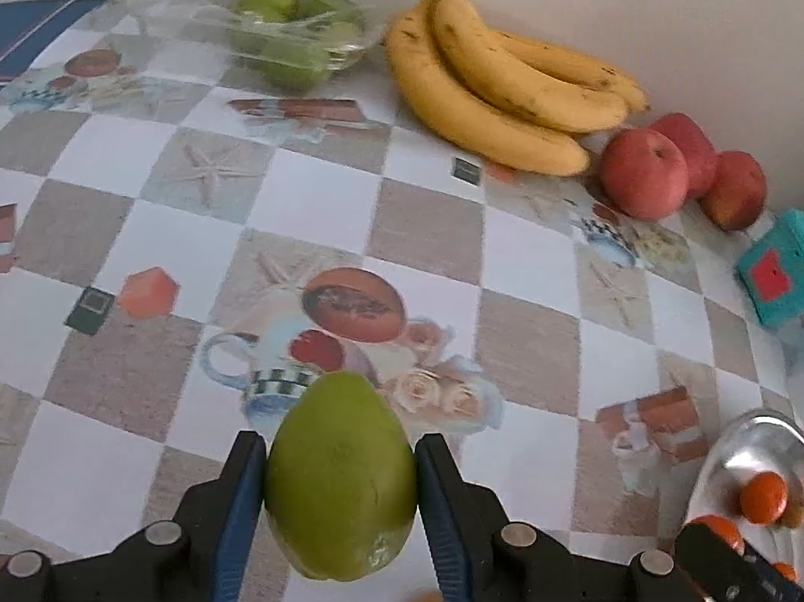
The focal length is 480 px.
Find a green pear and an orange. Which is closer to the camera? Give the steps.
Green pear: pixel (340, 471), depth ≈ 10.2 cm
Orange: pixel (718, 523), depth ≈ 12.9 cm
Compare the depths: 10.2 < 12.9
Closer to the camera: green pear
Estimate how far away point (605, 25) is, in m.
0.31
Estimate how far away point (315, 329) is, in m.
0.23
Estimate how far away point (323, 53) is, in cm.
27.9
